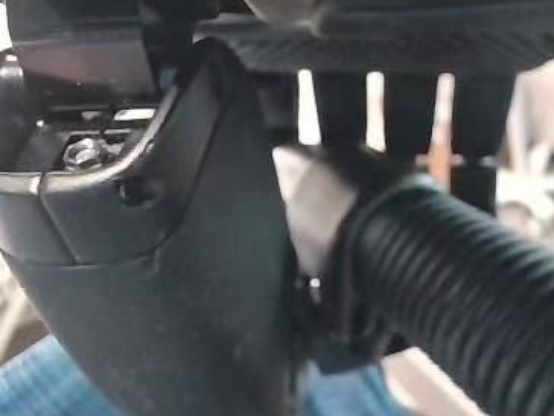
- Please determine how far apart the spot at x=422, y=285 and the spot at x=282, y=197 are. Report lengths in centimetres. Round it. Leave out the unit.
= 3
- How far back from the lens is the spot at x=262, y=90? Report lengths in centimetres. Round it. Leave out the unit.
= 12
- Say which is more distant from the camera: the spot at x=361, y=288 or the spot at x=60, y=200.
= spot at x=361, y=288
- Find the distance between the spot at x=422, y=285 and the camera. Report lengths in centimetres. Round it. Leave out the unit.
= 8
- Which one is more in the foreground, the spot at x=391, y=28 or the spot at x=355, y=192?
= spot at x=391, y=28
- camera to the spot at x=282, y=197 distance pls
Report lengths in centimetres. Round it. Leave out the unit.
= 9
